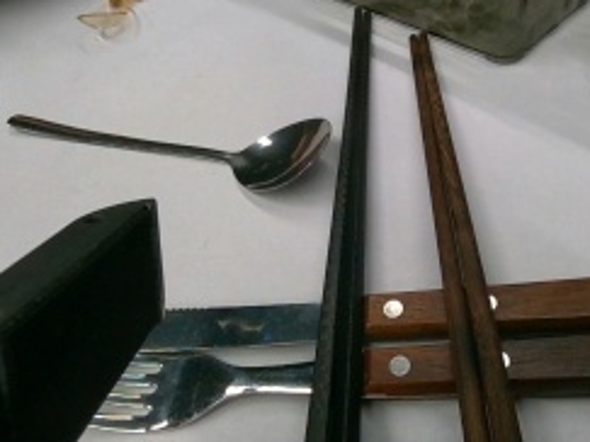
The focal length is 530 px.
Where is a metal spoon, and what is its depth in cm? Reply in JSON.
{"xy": [270, 161], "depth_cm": 20.8}
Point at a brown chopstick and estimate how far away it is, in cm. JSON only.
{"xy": [494, 438], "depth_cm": 12.4}
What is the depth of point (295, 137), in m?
0.210
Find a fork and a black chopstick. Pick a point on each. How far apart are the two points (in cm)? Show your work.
Fork: pixel (171, 389), depth: about 15.4 cm
Black chopstick: pixel (331, 423), depth: about 13.5 cm
Offset across the image: about 4.8 cm
Depth offset = 15.4 - 13.5 = 1.9 cm
Total distance = sqrt(offset across the image^2 + depth offset^2) = sqrt(4.8^2 + 1.9^2) = 5.2 cm
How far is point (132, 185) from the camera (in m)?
0.226
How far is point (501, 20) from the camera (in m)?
0.230
